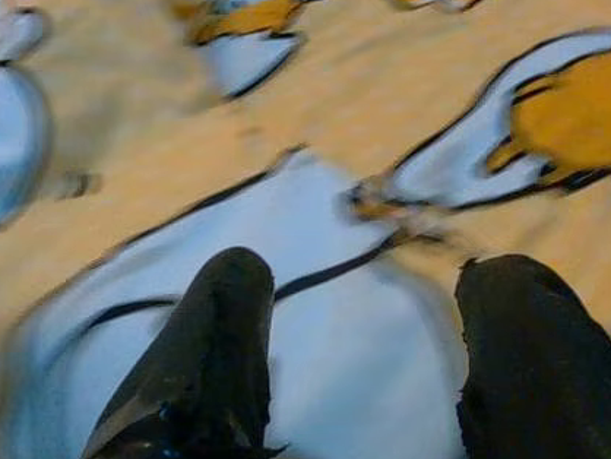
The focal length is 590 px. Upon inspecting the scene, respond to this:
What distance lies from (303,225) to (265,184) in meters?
0.045

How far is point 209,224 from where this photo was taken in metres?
0.318

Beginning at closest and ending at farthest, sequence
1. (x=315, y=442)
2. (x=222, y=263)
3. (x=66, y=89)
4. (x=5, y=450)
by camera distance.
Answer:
(x=222, y=263) → (x=315, y=442) → (x=5, y=450) → (x=66, y=89)

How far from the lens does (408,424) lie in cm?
22.9

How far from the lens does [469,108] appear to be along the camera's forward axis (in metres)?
0.340

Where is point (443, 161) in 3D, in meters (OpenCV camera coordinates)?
(0.073, -0.036, 0.313)

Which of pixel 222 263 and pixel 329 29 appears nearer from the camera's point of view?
pixel 222 263

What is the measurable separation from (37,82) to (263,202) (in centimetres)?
16.7

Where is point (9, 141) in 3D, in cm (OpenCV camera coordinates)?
(-17.1, -5.1, 34.9)

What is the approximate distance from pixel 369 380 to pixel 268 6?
14.57 inches

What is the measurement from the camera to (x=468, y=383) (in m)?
0.094

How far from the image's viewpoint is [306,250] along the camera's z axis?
28.7cm

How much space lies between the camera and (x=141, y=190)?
36.2cm

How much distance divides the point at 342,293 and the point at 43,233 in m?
0.187

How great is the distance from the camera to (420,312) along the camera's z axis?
0.248m

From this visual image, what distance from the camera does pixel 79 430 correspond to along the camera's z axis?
0.277 metres

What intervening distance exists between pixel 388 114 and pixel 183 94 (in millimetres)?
138

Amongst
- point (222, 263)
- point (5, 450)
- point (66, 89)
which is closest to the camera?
point (222, 263)

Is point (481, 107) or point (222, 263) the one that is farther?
point (481, 107)

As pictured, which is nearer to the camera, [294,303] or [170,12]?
[294,303]

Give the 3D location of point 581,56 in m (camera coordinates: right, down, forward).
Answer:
(0.164, -0.103, 0.349)

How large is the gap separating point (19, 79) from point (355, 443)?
0.290m

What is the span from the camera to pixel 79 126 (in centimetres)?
37.4
